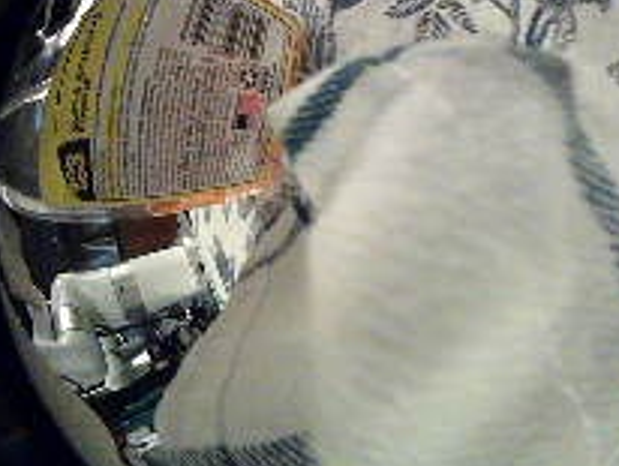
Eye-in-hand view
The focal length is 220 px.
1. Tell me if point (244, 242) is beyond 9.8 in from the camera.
No.
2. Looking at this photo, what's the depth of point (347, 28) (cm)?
6.8 cm.
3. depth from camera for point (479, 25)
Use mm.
36 mm.
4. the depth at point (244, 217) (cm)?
14.5 cm.
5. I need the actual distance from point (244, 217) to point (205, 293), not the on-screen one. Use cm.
13.8 cm.
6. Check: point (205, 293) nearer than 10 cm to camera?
No.
